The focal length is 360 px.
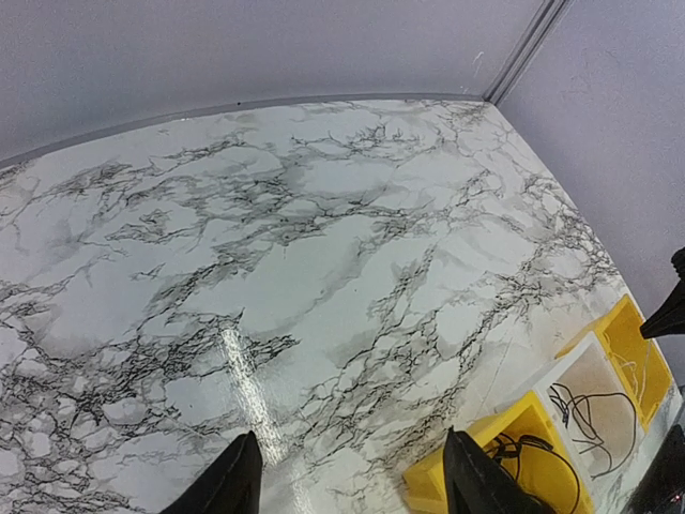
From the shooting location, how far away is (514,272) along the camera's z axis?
1.421 ft

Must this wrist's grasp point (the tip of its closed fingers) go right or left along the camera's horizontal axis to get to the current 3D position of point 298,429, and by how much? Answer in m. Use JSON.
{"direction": "left", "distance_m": 0.043}

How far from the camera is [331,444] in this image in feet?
0.91

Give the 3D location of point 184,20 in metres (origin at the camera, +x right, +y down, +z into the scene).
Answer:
(-0.190, -0.280, 0.323)

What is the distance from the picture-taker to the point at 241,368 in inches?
11.34

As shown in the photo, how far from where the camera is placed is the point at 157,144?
38.0 cm

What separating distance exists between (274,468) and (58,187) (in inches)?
14.70

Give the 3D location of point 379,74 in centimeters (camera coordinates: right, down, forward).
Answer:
(5.0, -31.2, 53.8)

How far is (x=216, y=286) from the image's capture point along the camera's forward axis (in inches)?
12.52

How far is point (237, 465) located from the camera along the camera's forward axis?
0.243 ft

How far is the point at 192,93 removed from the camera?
0.42 m

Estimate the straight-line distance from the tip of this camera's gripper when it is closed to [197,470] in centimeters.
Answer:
21.6

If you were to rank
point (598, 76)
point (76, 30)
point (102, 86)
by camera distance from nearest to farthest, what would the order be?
point (76, 30) < point (102, 86) < point (598, 76)

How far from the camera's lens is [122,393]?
24.6cm

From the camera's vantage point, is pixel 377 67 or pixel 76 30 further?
pixel 377 67

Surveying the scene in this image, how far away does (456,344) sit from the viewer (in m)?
0.36

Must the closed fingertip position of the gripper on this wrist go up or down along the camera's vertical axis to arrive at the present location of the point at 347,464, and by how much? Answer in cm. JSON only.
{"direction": "down", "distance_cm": 11.4}

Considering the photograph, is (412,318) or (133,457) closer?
(133,457)

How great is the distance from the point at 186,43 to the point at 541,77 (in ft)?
2.11

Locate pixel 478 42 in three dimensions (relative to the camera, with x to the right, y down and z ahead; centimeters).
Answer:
(23.8, -40.7, 55.0)

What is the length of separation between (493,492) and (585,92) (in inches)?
28.43

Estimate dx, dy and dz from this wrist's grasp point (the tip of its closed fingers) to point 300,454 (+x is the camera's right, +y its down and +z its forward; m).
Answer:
(-0.041, 0.102, 0.172)

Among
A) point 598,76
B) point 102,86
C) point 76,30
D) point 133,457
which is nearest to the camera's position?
point 133,457

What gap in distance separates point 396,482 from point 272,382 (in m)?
0.14

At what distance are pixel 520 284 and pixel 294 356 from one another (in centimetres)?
29.6

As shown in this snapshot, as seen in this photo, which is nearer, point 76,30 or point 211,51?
point 76,30

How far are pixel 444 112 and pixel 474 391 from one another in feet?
1.52
